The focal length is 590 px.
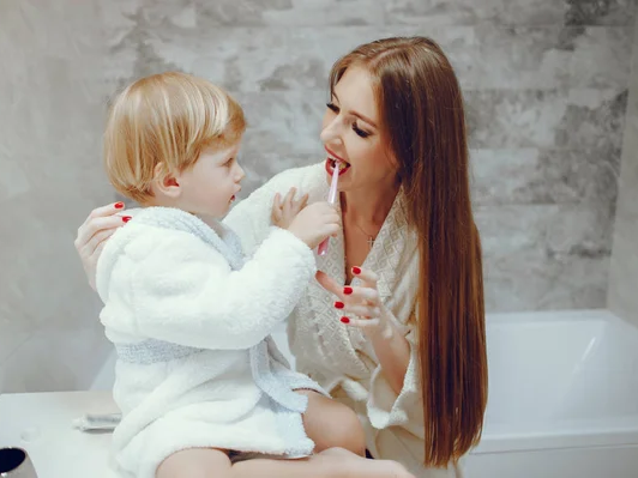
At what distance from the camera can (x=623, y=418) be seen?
1430 mm

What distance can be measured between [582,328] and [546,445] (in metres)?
0.88

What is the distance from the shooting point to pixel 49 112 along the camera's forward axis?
4.10 ft

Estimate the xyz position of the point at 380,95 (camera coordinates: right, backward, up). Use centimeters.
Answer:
(10, -99, 24)

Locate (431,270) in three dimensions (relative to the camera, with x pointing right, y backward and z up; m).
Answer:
(0.20, -1.06, -0.06)

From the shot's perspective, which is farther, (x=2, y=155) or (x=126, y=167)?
(x=2, y=155)

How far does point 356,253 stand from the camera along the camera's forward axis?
1224 millimetres

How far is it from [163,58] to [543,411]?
1686 mm

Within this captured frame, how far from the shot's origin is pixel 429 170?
102 cm

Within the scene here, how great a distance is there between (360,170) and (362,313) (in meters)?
0.25

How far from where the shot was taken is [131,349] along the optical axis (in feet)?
2.61

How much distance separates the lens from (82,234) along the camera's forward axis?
0.87m

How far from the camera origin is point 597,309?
7.23ft

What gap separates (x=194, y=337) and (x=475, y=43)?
1.54 meters

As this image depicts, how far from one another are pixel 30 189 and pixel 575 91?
1696mm

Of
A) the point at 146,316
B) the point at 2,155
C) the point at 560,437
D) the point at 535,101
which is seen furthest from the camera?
the point at 535,101

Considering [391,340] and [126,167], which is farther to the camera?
[391,340]

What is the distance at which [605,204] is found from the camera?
2092 millimetres

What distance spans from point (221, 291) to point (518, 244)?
158 cm

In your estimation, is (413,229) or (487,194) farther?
(487,194)

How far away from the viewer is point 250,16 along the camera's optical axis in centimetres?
182

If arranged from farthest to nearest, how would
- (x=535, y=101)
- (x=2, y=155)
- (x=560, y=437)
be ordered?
(x=535, y=101) > (x=560, y=437) > (x=2, y=155)

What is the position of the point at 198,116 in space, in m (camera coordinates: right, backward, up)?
(-0.16, -0.78, 0.16)
